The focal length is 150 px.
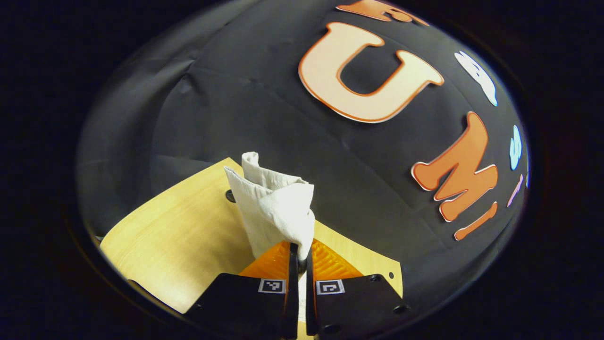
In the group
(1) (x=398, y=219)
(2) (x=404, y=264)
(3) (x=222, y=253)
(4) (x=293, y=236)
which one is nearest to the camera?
(4) (x=293, y=236)

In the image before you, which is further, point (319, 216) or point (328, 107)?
point (319, 216)

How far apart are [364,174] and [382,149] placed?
97 millimetres

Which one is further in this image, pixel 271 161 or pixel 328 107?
pixel 271 161

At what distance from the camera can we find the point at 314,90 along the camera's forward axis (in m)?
0.329

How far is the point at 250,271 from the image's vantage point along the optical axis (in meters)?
0.078

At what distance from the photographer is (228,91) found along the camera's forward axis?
1.228 ft

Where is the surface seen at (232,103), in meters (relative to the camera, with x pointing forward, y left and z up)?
(0.410, 0.227, 0.258)

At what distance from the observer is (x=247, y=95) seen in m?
0.394

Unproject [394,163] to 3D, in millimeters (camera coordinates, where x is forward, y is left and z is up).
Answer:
(347, -246, 28)

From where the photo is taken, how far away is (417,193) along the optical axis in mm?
353

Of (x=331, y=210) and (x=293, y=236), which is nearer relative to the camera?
(x=293, y=236)

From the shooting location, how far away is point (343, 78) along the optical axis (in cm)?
28.9

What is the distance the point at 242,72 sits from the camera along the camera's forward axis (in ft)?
1.119

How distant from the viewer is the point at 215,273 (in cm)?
23.6

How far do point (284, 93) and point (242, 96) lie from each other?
150 mm

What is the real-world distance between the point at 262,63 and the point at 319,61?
0.178 metres

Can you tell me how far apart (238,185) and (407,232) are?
0.609 meters

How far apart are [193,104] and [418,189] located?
77.5cm

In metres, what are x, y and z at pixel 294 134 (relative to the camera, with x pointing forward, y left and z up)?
(0.415, 0.021, 0.124)

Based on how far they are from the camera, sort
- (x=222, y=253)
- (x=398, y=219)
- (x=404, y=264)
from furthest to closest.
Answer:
(x=404, y=264), (x=398, y=219), (x=222, y=253)

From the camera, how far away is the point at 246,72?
0.347 meters

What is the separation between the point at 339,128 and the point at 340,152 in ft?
0.241
